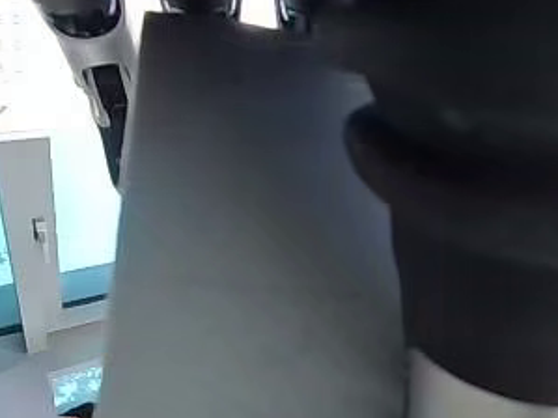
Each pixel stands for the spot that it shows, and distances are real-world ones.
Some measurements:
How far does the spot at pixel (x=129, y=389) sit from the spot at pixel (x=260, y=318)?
21 mm.
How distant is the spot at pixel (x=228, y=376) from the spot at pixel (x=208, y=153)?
32 mm.
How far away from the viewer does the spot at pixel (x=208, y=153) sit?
83 mm.
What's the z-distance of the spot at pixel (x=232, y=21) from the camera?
88 mm.
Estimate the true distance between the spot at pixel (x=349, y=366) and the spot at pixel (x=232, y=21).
55 mm.
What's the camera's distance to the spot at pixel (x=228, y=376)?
83 mm.
